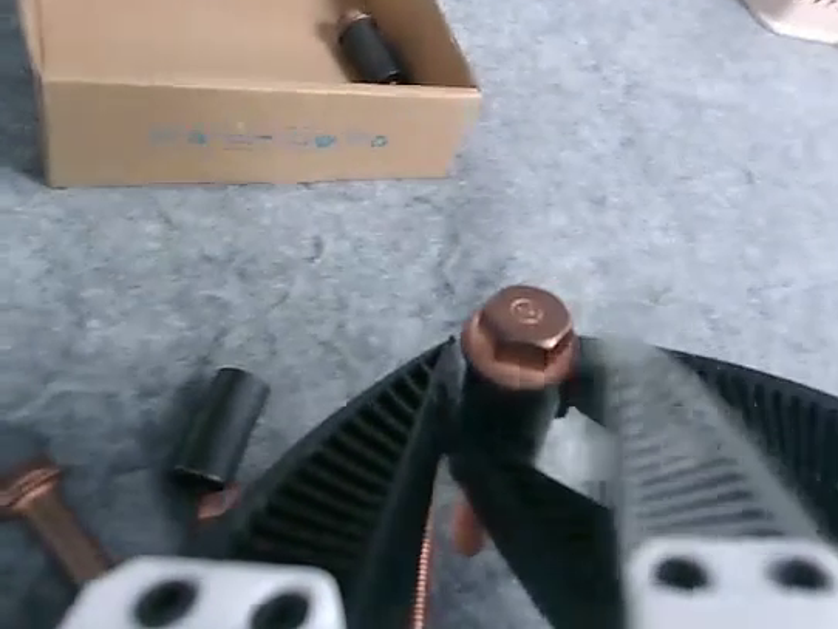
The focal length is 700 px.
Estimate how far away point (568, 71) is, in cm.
40.0
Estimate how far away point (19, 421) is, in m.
0.193
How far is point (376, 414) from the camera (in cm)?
10.7
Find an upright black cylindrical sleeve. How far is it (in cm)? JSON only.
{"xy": [498, 422], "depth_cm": 11.6}
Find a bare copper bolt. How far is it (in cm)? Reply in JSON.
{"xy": [37, 504], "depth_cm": 17.7}
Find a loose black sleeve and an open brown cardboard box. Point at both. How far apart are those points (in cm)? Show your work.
Loose black sleeve: at (217, 425), depth ≈ 20.1 cm
Open brown cardboard box: at (232, 144), depth ≈ 24.7 cm
Gap across the image ≈ 8.9 cm
Depth gap = 24.7 − 20.1 = 4.6 cm
Distance = √(gap across the image² + depth gap²) = √(8.9² + 4.6²) = 10.0 cm
